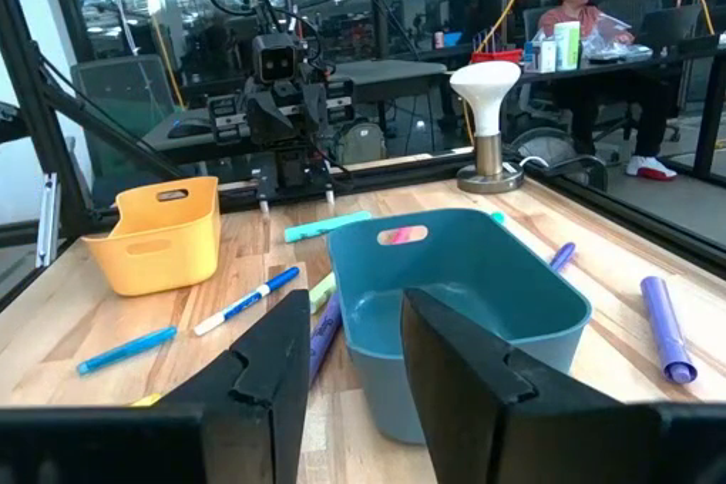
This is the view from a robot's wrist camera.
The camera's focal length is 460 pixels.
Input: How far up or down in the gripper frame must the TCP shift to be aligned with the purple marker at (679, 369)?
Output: 137 millimetres down.
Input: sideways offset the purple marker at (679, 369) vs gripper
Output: 228 millimetres to the right.
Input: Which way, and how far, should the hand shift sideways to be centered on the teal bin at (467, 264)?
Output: 127 millimetres to the right.
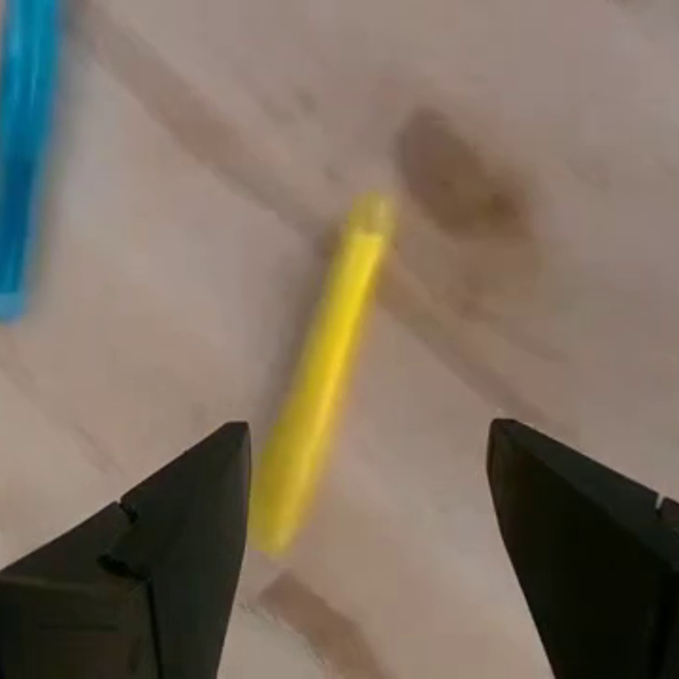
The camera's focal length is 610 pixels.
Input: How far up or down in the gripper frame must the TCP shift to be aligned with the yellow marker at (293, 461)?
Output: 22 millimetres down.
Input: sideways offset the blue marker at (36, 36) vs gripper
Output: 75 millimetres to the left.
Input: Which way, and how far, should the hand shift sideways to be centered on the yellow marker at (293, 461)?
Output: 17 millimetres to the left.
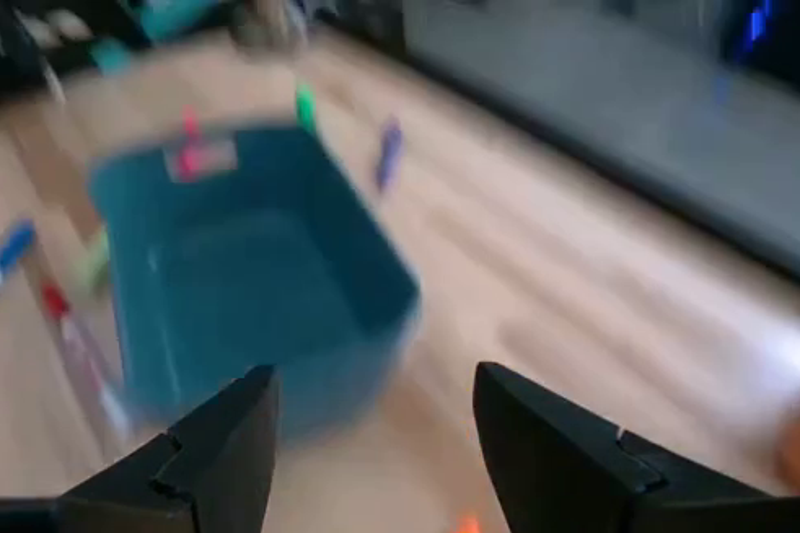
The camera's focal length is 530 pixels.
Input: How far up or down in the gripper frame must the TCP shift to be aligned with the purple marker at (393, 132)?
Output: 25 millimetres up.
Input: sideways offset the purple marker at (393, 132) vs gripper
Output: 42 millimetres to the right.
